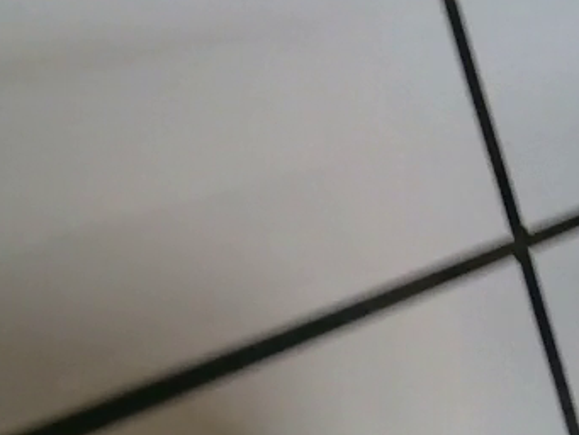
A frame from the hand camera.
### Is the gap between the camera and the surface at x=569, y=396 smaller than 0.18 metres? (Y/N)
Y

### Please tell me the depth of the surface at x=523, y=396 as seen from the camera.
0.119 metres

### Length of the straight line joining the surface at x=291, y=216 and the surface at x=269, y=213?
0.004 metres

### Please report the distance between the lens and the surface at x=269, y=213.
0.101 metres

